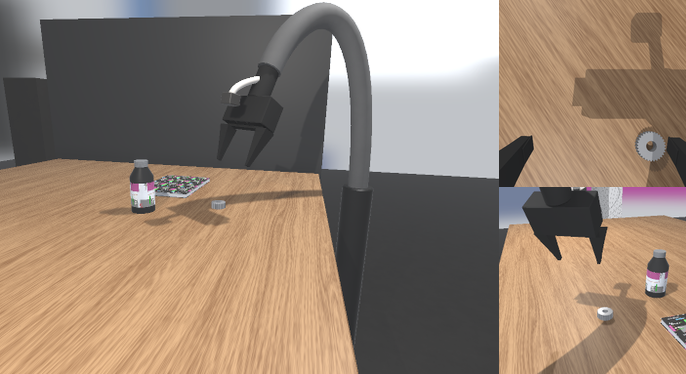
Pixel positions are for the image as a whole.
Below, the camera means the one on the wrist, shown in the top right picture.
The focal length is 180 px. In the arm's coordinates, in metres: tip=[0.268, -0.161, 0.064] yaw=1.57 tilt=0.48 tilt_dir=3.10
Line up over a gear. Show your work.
Gear: pixel (655, 148)
Going straight down, the gripper lands at: (598, 133)
Offset right in the picture ≈ 0.070 m
Offset up in the picture ≈ -0.018 m
Picture right, in the arm's axes = (cos(yaw), sin(yaw)) = (cos(1.57), sin(1.57)) = (0.001, 1.000)
Picture up, in the arm's axes = (-sin(yaw), cos(yaw)) = (-1.000, 0.001)
Move = offset right × picture right + offset up × picture up = 0.070 × (0.001, 1.000) + (-0.018) × (-1.000, 0.001) = (0.018, 0.070) m
Goal = tip + move = (0.268, -0.161) + (0.018, 0.070) = (0.286, -0.091) m
Distance to move = √(0.018² + 0.070²) = 0.072 m
Lined up before moving (within 0.02 m)? 0.072 ≥ 0.02, so no
